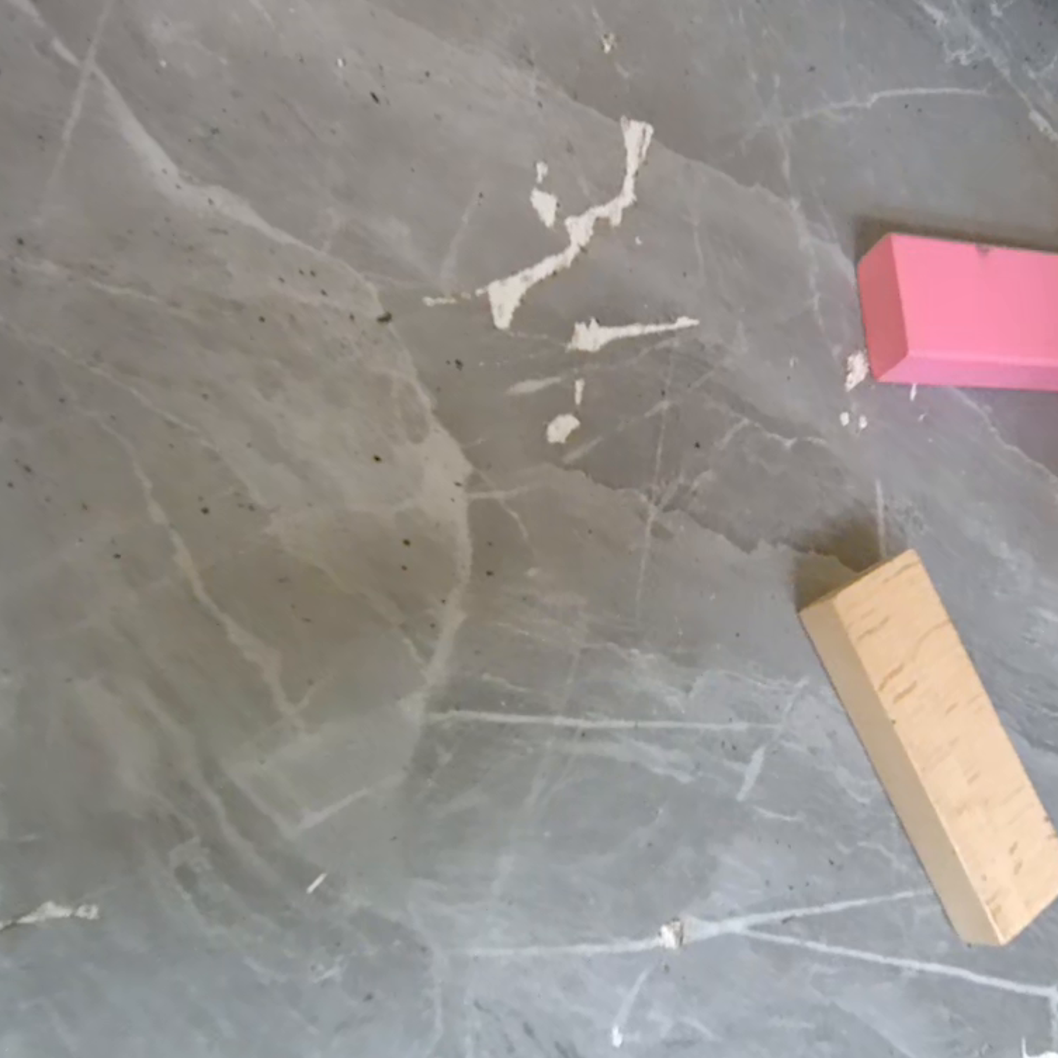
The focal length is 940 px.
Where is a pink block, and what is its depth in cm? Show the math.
Location: (974, 314)
Opposite edges: (977, 386), (986, 246)
Span in pixels = √((986 - 977)² + (386 - 246)²) = 140 px
Actual span ≈ 3.1 cm
Depth = focal length × actual span / span in pixels = 940 × 3.1 / 140 = 20.8 cm
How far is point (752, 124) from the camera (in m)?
0.223
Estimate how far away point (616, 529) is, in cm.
19.0
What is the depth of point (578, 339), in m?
0.195
